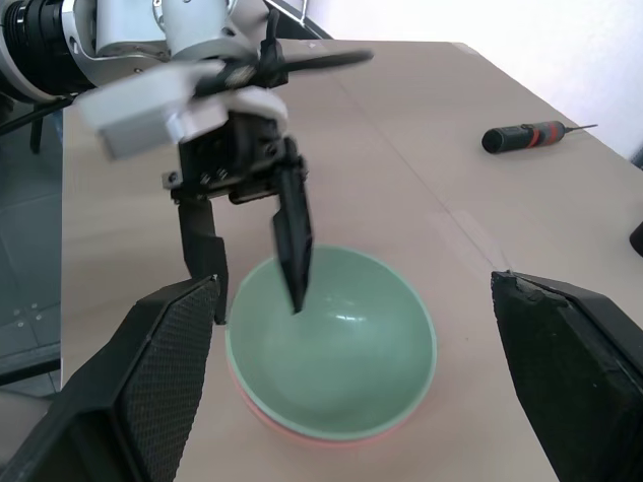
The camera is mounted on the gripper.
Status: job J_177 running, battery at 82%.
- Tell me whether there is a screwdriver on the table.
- Yes, there is a screwdriver on the table.
- Please estimate how far the pink bowl at 344,442 lies from the spot at pixel 220,245. I need it in cm. Answer in JSON.
- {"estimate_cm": 13.8}
- Do you think the pink bowl at 344,442 or the spot at pixel 387,298 is closer to the camera? Answer in JSON.
- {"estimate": "pink bowl at 344,442"}
- From the camera, how far is the spot at pixel 155,31 (cm)? Answer in JSON.
- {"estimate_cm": 22.8}
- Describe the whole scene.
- A light brown tabletop is seen from a gripper's camera, with the dark gripper fingers at the left and right edges. A pale green bowl sits on the table with a pink rim showing beneath it, and another robot arm's gripper reaches over it from the upper left. A black and red screwdriver lies farther back, near the far edge of the table.
- Is the spot at pixel 391,417 out past 50 cm from the camera? Answer in JSON.
- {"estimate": false}
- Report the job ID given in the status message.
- J_177
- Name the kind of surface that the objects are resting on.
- A plain, light brown tabletop.
